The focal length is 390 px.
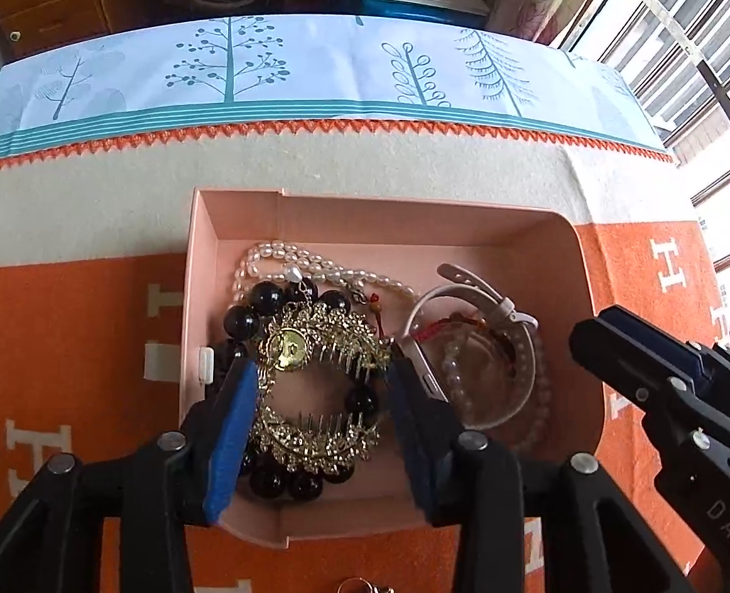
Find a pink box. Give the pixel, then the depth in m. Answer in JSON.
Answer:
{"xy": [385, 210], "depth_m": 0.162}

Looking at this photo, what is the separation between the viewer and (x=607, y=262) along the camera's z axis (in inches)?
9.10

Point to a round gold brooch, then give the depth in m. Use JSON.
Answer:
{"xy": [284, 348], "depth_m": 0.159}

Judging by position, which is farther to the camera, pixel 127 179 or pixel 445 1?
pixel 445 1

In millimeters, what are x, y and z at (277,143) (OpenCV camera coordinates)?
(-49, -87, 203)

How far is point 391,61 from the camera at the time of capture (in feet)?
0.80

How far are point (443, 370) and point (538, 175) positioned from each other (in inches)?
6.04

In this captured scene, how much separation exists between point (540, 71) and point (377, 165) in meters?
0.21

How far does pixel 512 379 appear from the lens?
17.4cm

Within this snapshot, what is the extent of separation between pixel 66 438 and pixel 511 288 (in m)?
0.25

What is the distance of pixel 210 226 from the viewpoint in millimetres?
155

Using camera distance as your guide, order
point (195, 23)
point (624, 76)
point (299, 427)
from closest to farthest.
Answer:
point (299, 427)
point (195, 23)
point (624, 76)

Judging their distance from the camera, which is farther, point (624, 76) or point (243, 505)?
point (624, 76)

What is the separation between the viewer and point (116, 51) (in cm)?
20.1

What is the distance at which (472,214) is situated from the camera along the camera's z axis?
0.556ft

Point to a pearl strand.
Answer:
(284, 259)

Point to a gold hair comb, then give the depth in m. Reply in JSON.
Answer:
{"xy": [322, 421], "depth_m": 0.161}

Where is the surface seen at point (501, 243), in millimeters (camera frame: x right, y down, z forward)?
(76, -28, 204)

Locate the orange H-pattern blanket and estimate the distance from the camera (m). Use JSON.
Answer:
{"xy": [39, 344], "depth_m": 0.145}

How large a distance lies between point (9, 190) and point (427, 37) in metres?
0.33

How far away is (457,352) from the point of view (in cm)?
18.4

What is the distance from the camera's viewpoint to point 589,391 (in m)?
0.16

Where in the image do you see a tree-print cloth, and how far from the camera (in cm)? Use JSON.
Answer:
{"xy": [271, 68], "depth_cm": 21.9}
